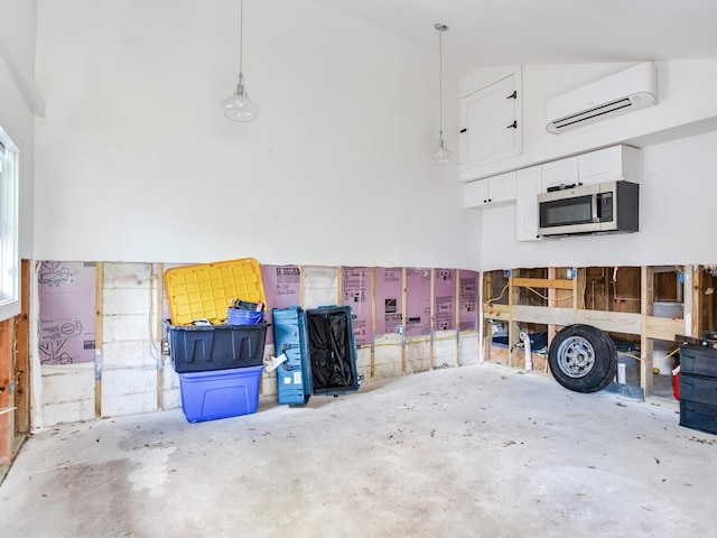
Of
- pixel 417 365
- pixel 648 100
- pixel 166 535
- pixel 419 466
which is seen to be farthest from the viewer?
pixel 417 365

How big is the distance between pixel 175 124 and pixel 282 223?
135 centimetres

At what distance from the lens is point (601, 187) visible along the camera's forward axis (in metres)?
4.20

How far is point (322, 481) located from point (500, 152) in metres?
4.38

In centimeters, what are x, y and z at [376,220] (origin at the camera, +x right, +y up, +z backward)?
(22, 59, -505)

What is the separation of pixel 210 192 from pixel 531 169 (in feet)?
12.0

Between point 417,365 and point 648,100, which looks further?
point 417,365

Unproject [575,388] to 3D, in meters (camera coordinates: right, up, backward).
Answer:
(2.29, -1.26, -4.43)

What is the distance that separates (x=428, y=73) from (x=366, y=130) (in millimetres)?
1298

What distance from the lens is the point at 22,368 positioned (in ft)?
10.6

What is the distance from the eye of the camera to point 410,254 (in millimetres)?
5305

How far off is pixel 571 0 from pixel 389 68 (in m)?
2.43

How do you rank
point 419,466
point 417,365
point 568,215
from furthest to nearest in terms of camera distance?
point 417,365 → point 568,215 → point 419,466

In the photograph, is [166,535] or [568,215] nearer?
[166,535]

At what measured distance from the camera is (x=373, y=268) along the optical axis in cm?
499

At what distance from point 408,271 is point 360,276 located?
2.31ft

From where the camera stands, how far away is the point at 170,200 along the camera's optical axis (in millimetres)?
3881

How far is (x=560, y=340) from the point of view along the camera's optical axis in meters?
4.65

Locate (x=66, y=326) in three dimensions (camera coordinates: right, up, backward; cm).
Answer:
(-242, -48, -348)

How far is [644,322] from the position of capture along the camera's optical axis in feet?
13.5

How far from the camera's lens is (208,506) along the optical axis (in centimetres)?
226

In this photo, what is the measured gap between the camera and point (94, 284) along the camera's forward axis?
3.57 m
